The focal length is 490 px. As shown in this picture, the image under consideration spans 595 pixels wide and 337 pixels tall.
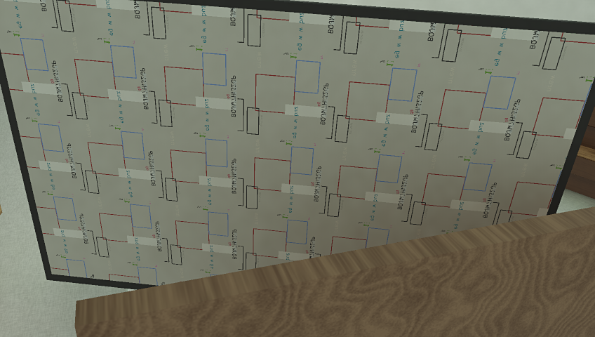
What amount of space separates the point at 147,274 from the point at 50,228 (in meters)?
0.123

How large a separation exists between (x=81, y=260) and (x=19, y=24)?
0.907ft

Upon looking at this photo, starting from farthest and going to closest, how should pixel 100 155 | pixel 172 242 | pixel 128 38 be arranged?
1. pixel 172 242
2. pixel 100 155
3. pixel 128 38

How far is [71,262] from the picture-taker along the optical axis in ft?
1.946

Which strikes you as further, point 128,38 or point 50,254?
point 50,254

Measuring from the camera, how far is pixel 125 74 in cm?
47.4

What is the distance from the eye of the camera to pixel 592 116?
7.343 ft

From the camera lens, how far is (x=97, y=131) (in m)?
0.506

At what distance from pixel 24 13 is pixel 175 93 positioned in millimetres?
153

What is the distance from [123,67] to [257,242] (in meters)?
0.233

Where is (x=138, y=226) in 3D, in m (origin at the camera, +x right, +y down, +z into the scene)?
(-0.181, 0.066, 0.558)

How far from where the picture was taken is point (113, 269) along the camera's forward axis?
59.2 cm

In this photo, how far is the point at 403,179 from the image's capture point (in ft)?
1.638

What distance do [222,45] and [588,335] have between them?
436 mm

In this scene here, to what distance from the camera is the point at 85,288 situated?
1.627 metres

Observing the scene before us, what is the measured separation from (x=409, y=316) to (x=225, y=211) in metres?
0.251

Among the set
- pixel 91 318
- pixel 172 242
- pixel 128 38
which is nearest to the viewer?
pixel 91 318

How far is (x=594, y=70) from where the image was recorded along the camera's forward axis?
0.432 meters

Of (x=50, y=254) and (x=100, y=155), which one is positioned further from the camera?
(x=50, y=254)

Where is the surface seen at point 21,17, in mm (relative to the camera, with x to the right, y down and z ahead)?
(-258, -141, 458)

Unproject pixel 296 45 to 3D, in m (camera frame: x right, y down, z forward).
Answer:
(-0.001, -0.111, 0.446)

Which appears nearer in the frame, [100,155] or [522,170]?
[522,170]

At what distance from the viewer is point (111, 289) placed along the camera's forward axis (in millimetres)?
1631
